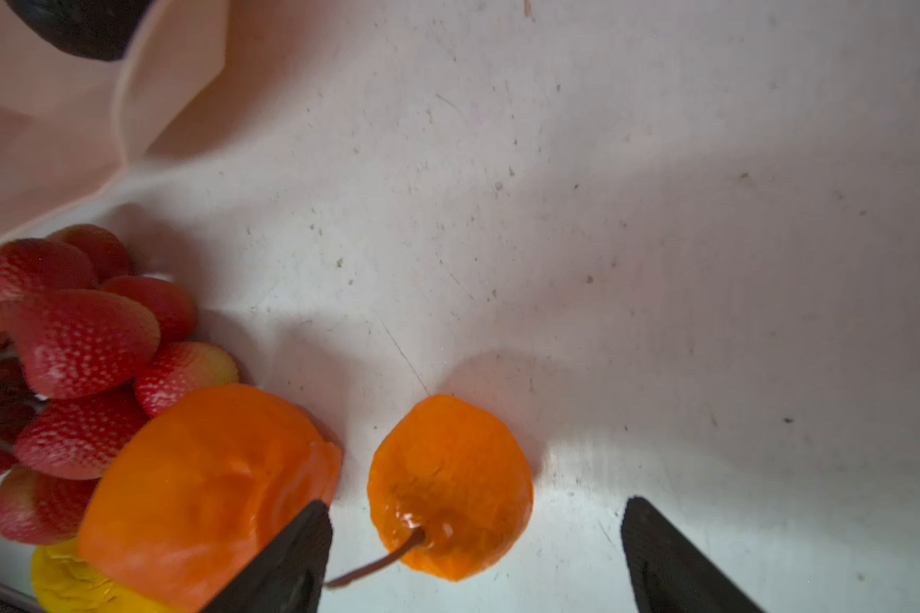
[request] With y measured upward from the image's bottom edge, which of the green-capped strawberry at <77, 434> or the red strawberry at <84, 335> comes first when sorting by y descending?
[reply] the red strawberry
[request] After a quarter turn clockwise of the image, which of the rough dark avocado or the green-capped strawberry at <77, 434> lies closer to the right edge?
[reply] the rough dark avocado
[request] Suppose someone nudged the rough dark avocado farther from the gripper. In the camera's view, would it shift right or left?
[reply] left
